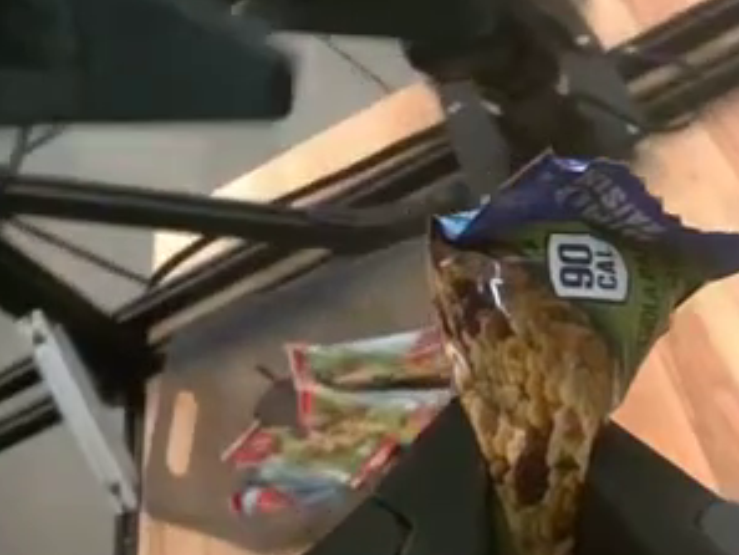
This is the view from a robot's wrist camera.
The camera sees the blue bar at 523,489 at a depth of 0.089 metres.
Measured from the camera, the closer of pixel 367,255 and pixel 182,267 is pixel 367,255.
From the viewpoint of this photo, pixel 182,533 is 0.540 metres away.
Of pixel 289,416 and pixel 722,543, the more remote from the camera is pixel 289,416.
Taking depth into account, pixel 123,379 and the blue bar at 523,489 are 0.585 metres apart.
